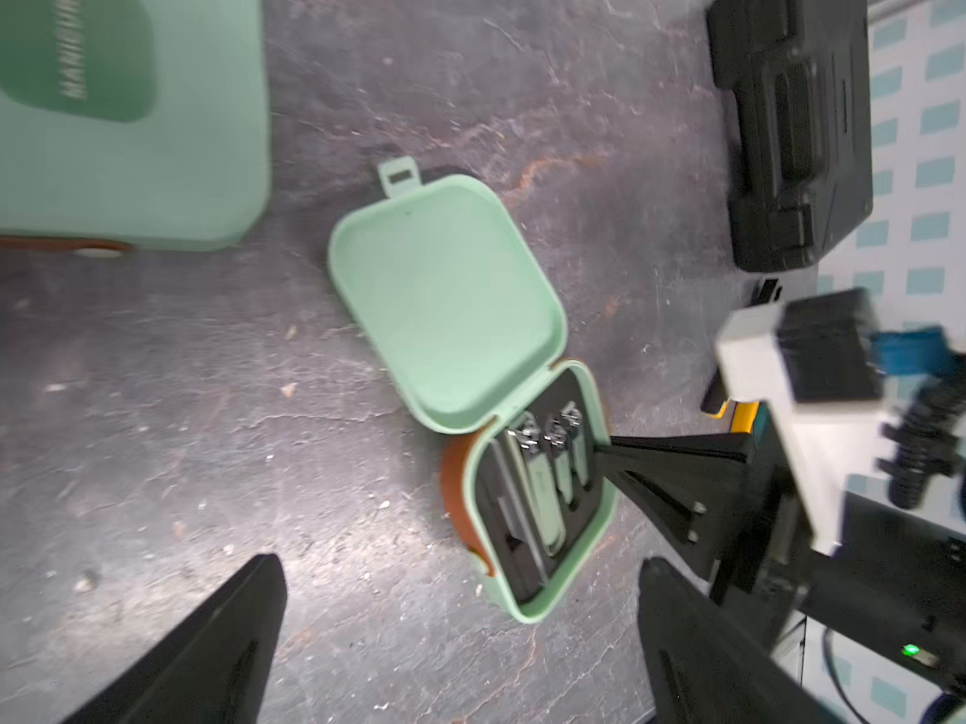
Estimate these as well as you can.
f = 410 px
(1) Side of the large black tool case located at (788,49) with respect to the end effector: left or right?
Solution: right
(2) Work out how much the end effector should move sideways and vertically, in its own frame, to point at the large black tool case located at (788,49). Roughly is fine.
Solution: 0.26m to the right and 0.14m up
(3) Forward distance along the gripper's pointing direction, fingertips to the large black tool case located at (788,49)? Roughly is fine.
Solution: approx. 0.32m
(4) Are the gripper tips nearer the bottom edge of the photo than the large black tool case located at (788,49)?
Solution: yes
